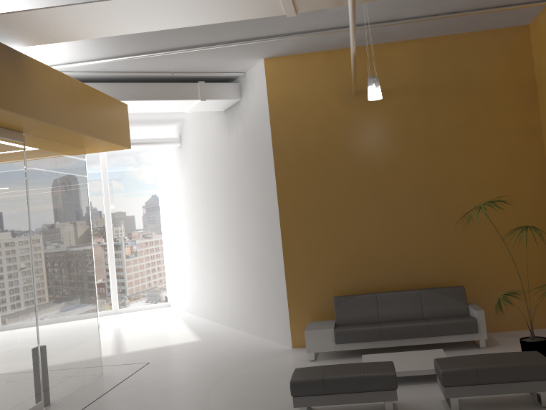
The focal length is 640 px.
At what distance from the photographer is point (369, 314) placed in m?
9.14

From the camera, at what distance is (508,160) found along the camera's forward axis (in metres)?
9.38

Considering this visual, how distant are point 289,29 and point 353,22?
8.42 ft

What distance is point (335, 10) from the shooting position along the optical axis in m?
7.92

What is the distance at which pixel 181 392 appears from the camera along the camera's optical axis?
7746 mm

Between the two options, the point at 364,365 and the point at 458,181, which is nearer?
the point at 364,365

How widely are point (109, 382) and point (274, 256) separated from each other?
3.07m

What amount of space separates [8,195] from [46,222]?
89 centimetres

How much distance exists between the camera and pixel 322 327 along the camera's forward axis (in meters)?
8.85

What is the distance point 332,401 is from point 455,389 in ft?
3.75

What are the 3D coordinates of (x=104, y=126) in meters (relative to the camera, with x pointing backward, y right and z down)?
(-8.88, -2.35, -1.10)

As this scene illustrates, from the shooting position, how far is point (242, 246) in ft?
37.7

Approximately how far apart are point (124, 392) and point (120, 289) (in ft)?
29.4

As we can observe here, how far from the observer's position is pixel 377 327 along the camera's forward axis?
854 cm

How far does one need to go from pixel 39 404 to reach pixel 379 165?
5636 mm

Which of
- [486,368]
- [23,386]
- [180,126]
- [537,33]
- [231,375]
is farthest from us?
[180,126]

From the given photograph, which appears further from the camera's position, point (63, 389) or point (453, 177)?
point (453, 177)

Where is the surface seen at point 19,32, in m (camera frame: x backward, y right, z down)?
(-6.33, -2.52, -1.72)

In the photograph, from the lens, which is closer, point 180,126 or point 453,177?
point 453,177

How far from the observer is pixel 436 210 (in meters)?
9.51

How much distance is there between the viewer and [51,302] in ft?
26.2

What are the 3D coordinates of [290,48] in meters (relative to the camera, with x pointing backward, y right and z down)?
(-9.46, 0.26, -2.35)

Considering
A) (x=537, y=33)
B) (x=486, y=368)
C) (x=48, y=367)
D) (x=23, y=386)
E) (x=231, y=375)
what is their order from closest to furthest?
(x=486, y=368)
(x=23, y=386)
(x=48, y=367)
(x=231, y=375)
(x=537, y=33)
